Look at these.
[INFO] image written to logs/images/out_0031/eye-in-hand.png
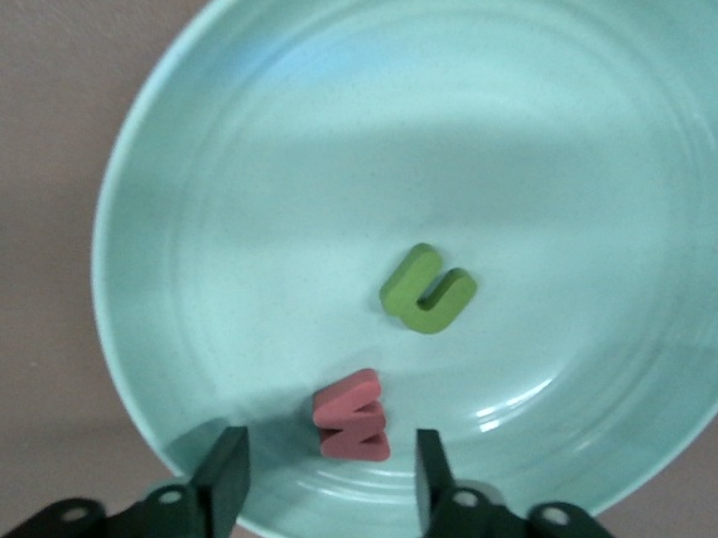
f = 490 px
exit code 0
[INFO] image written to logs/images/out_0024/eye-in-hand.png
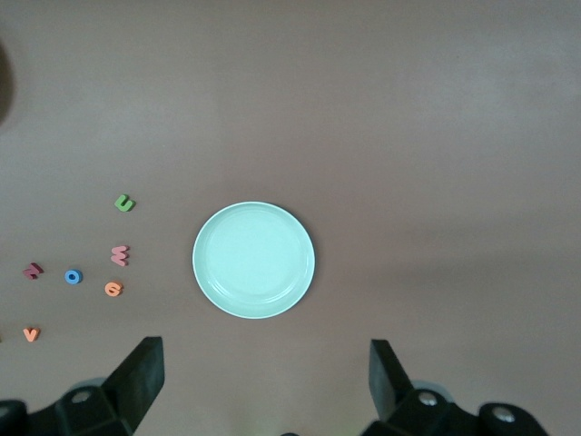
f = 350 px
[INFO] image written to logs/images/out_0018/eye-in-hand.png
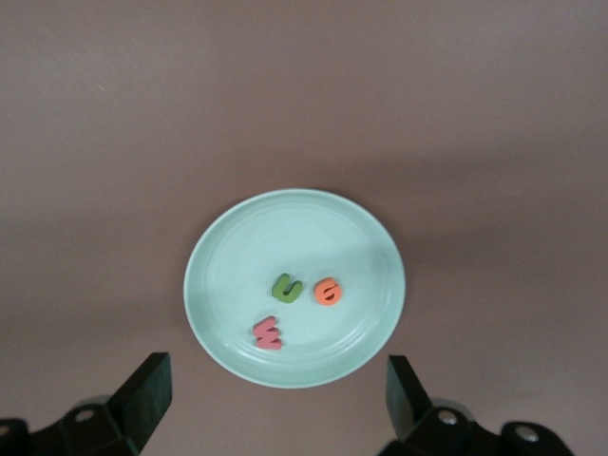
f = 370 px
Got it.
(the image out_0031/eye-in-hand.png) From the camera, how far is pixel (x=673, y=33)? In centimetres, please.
approx. 12.4 cm

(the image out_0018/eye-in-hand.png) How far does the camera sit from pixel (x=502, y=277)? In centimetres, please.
approx. 36.9 cm

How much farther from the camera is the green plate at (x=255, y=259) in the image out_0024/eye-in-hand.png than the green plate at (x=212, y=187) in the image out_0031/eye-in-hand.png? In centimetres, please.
46.0 cm

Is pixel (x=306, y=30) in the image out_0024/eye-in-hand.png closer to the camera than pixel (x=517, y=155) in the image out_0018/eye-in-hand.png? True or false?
false

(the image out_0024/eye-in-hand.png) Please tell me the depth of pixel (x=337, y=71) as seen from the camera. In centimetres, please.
approx. 54.1 cm

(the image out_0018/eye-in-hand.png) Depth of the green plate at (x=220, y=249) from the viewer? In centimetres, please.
approx. 33.0 cm

